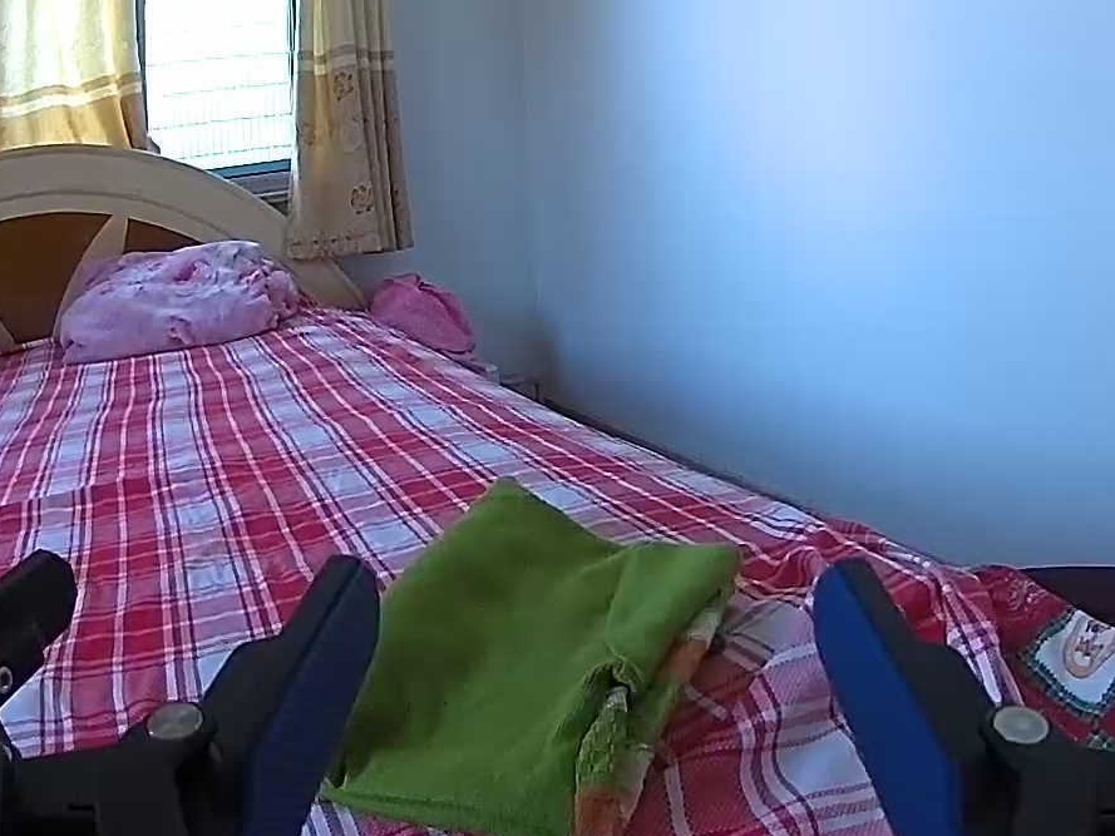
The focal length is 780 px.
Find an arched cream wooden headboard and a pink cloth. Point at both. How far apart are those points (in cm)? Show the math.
Arched cream wooden headboard: pixel (3, 231), depth ≈ 159.0 cm
Pink cloth: pixel (406, 305), depth ≈ 205.5 cm
Offset across the image ≈ 107.3 cm
Depth offset = 205.5 - 159.0 = 46.5 cm
Total distance = √(offset across the image² + depth offset²) = √(107.3² + 46.5²) = 116.9 cm
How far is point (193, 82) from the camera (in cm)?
193.9
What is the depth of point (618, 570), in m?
0.507
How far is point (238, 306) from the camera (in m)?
1.596
